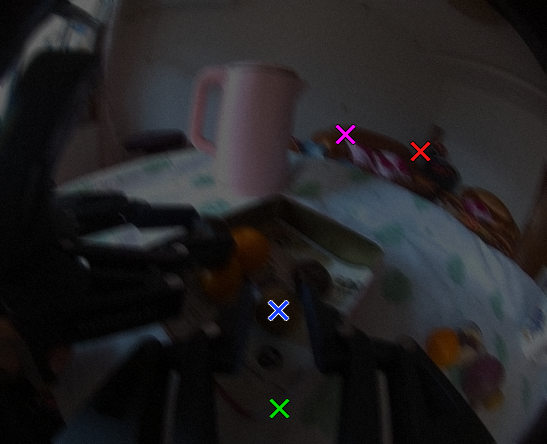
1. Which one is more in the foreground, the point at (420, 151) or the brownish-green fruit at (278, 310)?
The brownish-green fruit at (278, 310) sits closer.
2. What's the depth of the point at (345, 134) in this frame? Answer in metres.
I'd say 2.362 metres.
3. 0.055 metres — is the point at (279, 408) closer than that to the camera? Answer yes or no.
No
